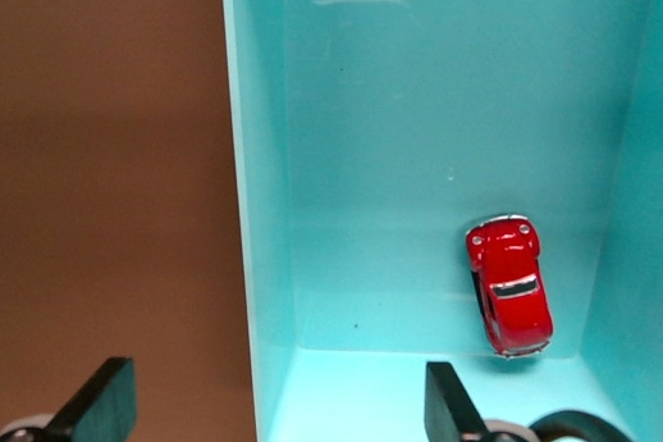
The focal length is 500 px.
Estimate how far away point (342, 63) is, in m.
0.318
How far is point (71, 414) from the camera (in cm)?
11.6
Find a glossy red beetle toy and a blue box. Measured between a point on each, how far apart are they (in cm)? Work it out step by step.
Glossy red beetle toy: at (502, 246), depth: about 33.0 cm
Blue box: at (460, 53), depth: about 30.9 cm
Gap in the image plane: about 12.8 cm
Depth gap = 33.0 - 30.9 = 2.1 cm
Straight-line distance = sqrt(gap in the image plane^2 + depth gap^2) = sqrt(12.8^2 + 2.1^2) = 13.0 cm
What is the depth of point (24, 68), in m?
0.339
